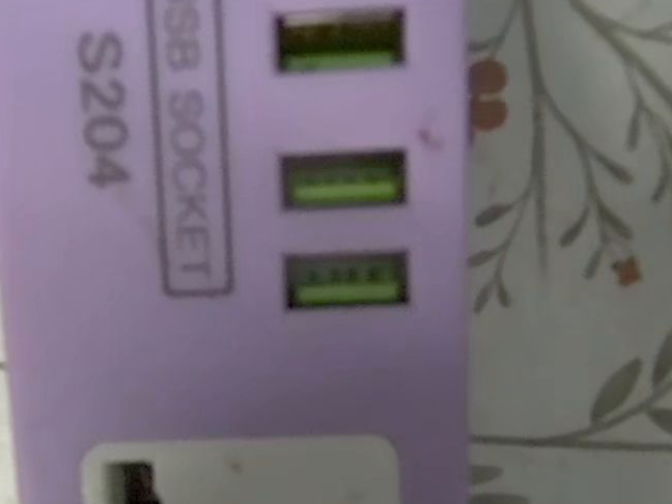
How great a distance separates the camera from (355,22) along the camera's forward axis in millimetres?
72

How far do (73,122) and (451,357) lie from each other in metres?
0.043

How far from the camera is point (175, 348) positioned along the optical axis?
6.9cm

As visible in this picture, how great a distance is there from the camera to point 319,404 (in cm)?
6.9

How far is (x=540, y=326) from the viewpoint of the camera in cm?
10.1

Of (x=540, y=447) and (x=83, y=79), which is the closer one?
(x=83, y=79)

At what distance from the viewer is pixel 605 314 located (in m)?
0.101

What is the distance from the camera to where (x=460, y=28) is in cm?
7.1

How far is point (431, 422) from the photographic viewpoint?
0.229 ft

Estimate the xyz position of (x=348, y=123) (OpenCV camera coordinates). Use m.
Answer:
(0.001, -0.011, 0.070)

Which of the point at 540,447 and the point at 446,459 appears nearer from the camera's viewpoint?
the point at 446,459

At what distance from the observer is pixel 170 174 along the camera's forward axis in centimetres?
7.0

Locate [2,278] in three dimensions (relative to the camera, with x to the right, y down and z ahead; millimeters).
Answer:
(-34, 3, 70)

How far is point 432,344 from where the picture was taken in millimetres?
70

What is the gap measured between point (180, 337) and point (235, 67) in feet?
0.081

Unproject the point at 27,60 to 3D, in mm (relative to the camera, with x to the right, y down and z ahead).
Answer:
(-31, -17, 71)

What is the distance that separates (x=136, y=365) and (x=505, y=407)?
5.6 centimetres

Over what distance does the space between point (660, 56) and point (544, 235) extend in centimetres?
2.6

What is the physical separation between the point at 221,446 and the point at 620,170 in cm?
6.7

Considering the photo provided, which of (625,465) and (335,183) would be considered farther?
(625,465)
